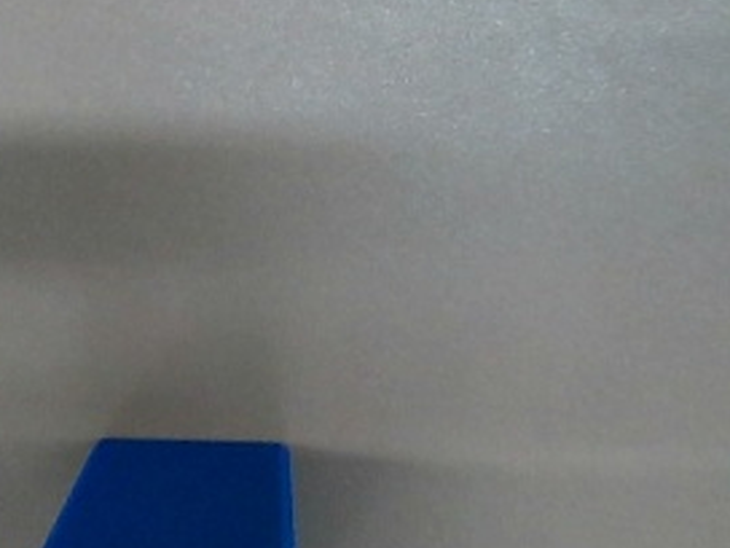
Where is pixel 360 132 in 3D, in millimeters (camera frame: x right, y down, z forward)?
(-1, -31, 229)

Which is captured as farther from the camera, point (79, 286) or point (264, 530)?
point (79, 286)

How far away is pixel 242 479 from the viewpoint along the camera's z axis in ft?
0.701

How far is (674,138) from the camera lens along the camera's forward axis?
23.6 cm

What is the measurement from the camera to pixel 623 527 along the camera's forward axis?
250mm

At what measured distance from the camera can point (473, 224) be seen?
0.771 feet

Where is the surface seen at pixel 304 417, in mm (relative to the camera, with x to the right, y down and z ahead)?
(-14, 33, 238)

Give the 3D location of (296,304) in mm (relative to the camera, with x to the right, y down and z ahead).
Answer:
(-16, 7, 234)

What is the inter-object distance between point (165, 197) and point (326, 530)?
0.086 meters

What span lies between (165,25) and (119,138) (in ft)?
0.087

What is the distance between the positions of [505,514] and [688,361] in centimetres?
5.5

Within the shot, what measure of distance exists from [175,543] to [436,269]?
89 millimetres

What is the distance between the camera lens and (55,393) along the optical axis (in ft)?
0.760

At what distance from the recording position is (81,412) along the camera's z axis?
0.233 metres

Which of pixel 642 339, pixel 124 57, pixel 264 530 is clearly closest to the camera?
pixel 264 530

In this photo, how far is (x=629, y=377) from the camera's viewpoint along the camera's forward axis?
0.244 meters

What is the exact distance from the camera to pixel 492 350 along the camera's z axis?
24.0 centimetres

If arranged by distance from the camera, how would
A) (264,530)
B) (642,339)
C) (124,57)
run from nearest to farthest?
(264,530)
(124,57)
(642,339)

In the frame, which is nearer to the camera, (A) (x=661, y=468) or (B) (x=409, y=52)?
(B) (x=409, y=52)

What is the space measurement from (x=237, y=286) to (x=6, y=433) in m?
0.063

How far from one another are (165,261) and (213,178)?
2.2 cm

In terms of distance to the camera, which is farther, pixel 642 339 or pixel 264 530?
pixel 642 339

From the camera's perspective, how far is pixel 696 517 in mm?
251
